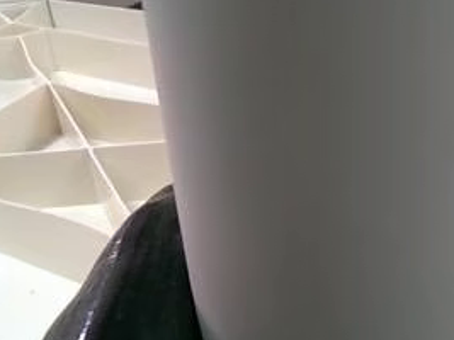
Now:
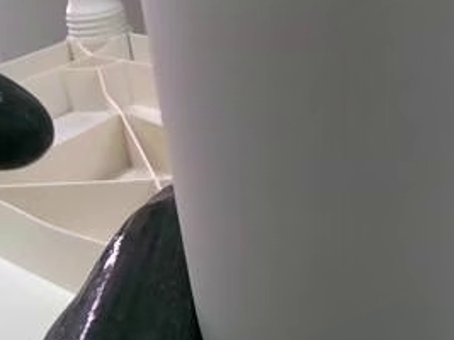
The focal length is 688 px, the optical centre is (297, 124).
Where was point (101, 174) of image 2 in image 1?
[32, 143]
